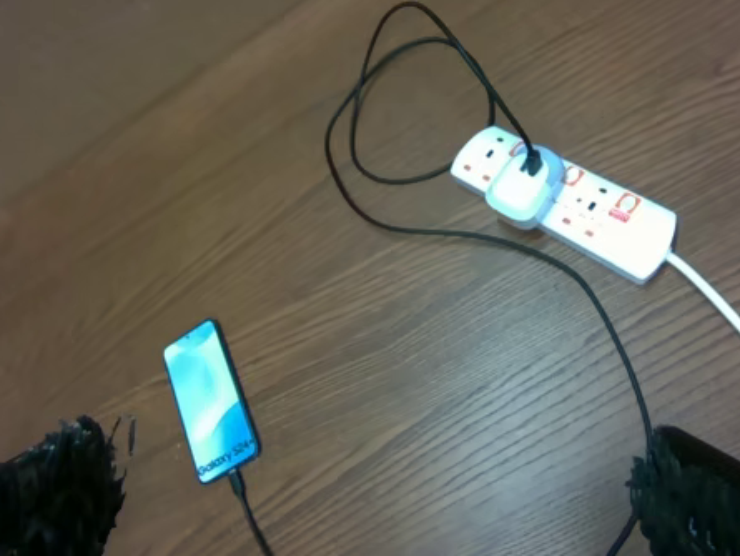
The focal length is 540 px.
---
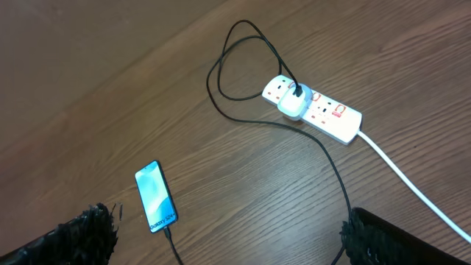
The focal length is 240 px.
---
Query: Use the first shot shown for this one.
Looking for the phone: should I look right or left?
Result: Left
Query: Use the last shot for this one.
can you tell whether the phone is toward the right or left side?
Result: Left
